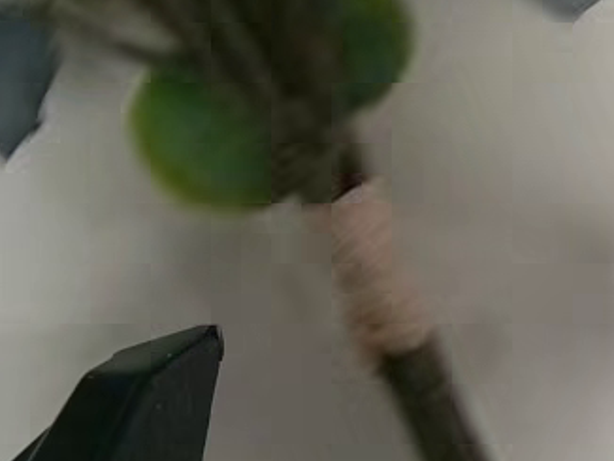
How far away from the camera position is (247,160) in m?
0.12

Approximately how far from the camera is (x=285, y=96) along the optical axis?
0.11 meters

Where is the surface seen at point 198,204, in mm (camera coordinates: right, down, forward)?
(-16, -4, 117)

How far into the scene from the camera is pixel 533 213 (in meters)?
0.13

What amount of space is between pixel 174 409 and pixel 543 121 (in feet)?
0.28

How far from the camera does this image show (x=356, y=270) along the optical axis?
4.37 inches

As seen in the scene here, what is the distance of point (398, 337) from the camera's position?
10.9 centimetres

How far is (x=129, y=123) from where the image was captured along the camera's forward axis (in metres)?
0.13

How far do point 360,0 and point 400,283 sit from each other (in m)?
0.04

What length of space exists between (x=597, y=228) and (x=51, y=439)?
10.0cm

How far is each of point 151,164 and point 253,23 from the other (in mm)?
26

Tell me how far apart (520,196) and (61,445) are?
9.1 cm

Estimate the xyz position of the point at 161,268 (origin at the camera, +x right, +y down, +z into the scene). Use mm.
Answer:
(-24, 6, 126)

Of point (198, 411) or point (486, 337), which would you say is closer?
point (198, 411)

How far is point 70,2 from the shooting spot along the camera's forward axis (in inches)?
4.78

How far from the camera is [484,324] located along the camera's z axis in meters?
0.13

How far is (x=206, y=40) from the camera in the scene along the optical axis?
0.368ft

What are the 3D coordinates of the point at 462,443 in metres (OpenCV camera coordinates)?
(0.023, 0.032, 0.108)
